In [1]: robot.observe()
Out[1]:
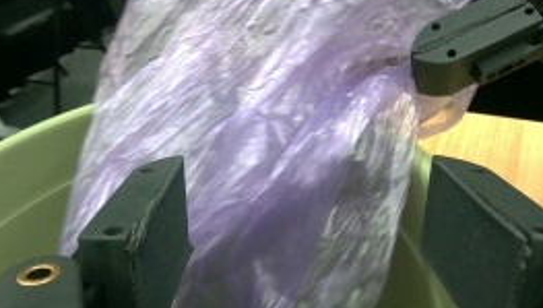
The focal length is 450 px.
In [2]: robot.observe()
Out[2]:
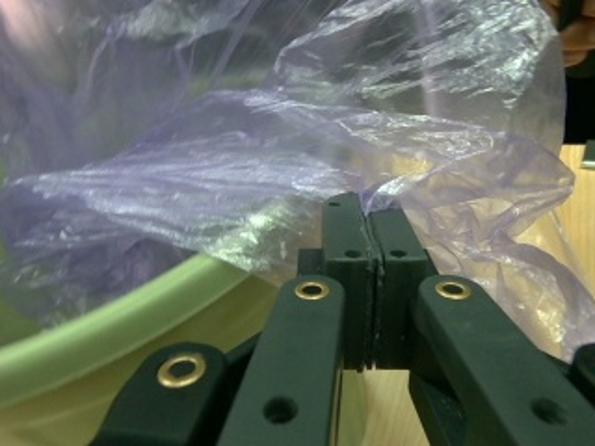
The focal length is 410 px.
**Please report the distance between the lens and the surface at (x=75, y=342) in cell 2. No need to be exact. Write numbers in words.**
ninety-one millimetres

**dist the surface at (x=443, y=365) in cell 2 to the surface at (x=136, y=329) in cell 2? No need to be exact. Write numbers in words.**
sixty-seven millimetres

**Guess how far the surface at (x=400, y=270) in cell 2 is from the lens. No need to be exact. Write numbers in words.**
eighty-two millimetres

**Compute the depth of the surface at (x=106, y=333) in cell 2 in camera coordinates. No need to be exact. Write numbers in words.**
ninety-two millimetres

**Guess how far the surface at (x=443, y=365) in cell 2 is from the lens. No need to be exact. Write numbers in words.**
sixty-four millimetres

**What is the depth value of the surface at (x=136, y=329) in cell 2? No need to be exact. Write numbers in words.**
ninety-four millimetres

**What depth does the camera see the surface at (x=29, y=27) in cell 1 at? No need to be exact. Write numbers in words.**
one thousand seven hundred seven millimetres

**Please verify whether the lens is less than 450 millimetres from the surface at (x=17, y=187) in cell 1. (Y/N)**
Y

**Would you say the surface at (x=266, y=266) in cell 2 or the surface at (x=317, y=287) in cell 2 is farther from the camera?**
the surface at (x=266, y=266) in cell 2

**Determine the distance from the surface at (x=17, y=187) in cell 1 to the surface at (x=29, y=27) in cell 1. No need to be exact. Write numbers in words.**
one thousand seven hundred sixty-five millimetres

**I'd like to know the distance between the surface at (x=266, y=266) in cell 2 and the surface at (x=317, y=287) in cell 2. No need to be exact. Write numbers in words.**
twenty-three millimetres

